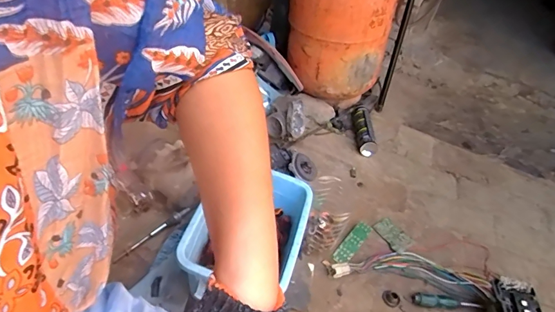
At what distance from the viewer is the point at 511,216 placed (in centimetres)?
102.9

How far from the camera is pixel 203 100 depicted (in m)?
0.301

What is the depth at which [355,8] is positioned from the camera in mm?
1040

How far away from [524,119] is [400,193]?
0.624 meters

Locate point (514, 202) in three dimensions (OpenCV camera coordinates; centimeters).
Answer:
(66.9, 13.0, 108.5)

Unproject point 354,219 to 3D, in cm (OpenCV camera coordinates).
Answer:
(19.0, 15.7, 95.3)

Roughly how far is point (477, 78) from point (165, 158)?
3.873 feet

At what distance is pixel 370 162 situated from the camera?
112.9 centimetres

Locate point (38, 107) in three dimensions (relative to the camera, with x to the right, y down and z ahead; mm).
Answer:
(-139, -28, 225)

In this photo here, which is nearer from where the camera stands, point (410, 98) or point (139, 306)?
point (139, 306)

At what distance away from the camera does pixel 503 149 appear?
48.10 inches

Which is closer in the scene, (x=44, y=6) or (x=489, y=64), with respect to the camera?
(x=44, y=6)

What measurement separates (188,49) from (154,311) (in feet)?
1.004

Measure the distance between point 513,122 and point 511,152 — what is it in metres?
0.145

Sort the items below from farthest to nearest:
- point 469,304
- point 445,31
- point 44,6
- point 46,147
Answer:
point 445,31
point 469,304
point 46,147
point 44,6

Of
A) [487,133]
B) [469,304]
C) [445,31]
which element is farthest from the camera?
[445,31]

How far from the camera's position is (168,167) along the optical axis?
0.852 meters

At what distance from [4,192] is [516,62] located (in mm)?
1698

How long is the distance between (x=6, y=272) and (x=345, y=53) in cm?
102.9

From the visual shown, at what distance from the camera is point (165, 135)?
103.7 cm

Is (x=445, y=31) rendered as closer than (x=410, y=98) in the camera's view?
No

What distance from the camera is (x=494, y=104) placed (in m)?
1.407

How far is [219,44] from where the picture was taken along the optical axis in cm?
30.9
